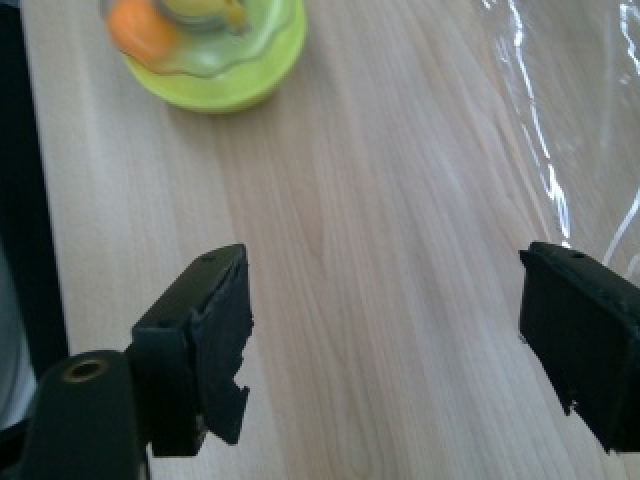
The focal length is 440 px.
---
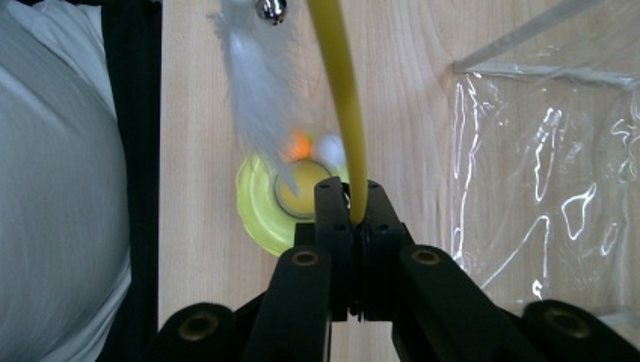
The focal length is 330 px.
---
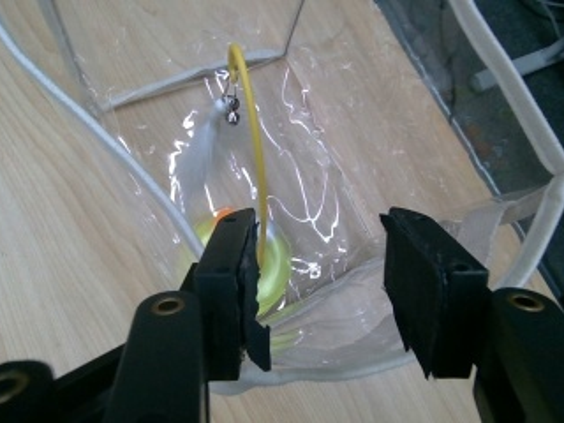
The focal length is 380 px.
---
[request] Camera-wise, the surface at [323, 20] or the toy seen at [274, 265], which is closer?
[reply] The toy seen at [274, 265].
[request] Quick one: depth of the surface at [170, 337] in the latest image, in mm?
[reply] 60 millimeters.
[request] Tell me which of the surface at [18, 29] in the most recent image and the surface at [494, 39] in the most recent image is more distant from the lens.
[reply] The surface at [18, 29] in the most recent image.
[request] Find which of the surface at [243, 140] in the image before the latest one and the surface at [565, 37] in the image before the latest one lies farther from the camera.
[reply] The surface at [565, 37] in the image before the latest one.
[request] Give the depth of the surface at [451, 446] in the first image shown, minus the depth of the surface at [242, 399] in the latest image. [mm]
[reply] -110 millimeters.
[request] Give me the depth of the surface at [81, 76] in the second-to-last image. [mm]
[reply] 308 millimeters.
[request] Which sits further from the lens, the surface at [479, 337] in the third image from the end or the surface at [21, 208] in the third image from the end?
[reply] The surface at [21, 208] in the third image from the end.
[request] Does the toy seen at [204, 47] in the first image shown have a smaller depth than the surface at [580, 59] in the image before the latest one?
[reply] Yes.
